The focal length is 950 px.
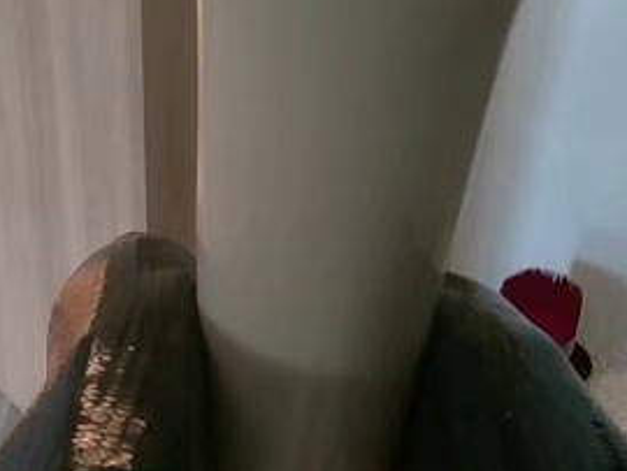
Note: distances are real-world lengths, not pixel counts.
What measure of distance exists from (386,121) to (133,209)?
0.71 meters

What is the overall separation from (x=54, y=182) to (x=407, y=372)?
794 mm

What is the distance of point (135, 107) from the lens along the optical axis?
2.323 ft

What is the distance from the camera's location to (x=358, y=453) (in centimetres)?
8.8

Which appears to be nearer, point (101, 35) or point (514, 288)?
point (101, 35)

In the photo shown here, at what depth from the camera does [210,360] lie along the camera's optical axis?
8.3cm

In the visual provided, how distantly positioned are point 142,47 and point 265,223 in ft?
2.06

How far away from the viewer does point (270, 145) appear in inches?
2.69

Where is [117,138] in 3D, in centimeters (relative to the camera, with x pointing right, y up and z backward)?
(-15.5, 7.7, -74.0)

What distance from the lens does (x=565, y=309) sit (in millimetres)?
945

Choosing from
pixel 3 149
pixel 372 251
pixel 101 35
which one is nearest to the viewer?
pixel 372 251

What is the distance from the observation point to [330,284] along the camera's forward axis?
0.07 m

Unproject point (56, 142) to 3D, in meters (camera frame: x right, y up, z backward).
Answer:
(-0.223, 0.080, -0.811)

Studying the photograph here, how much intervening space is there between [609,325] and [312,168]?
1026 mm

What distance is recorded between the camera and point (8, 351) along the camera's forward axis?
1.06m

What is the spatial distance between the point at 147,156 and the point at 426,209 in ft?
2.19

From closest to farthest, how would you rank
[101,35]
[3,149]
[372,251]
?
[372,251] → [101,35] → [3,149]

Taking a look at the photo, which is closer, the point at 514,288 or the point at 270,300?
the point at 270,300

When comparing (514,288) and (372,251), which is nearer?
(372,251)

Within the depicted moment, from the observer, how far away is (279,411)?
0.08 meters

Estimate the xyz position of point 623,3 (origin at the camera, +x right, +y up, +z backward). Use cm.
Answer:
(28.5, 21.4, -90.6)

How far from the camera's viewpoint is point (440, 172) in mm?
71

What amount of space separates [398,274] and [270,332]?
0.01 meters
